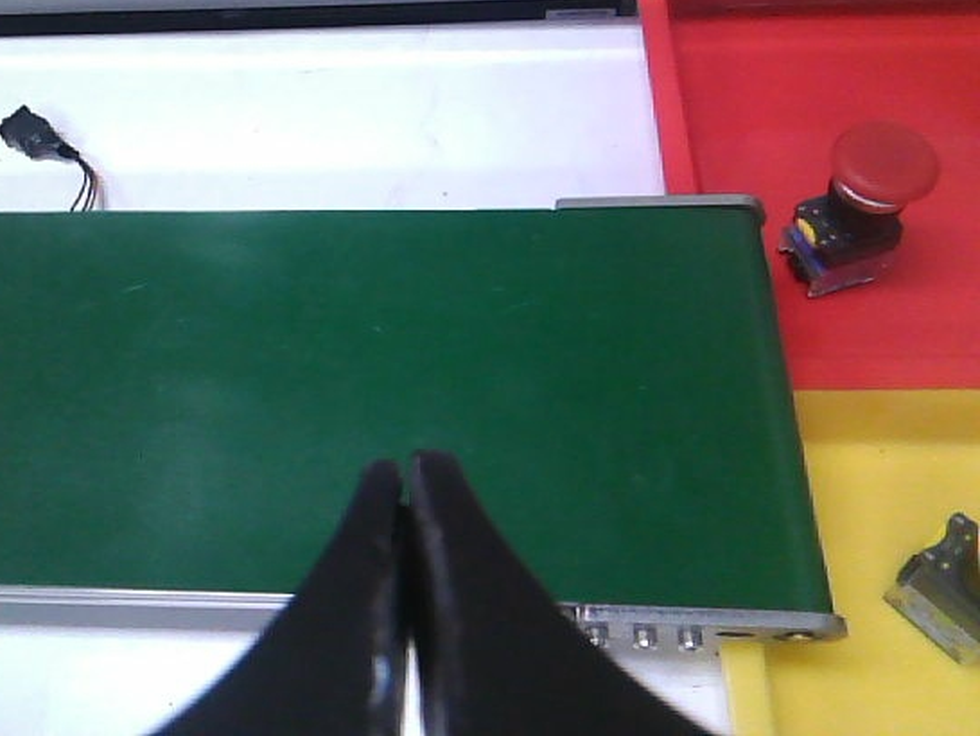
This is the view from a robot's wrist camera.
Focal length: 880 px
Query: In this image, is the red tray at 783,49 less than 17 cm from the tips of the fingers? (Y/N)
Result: N
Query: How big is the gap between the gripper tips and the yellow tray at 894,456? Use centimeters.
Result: 29.4 cm
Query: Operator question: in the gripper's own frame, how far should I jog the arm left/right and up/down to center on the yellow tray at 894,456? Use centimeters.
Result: 18.9 cm to the right, 11.1 cm down
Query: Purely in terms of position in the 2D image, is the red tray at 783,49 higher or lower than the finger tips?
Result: higher
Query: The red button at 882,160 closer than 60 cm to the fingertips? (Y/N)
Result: Y
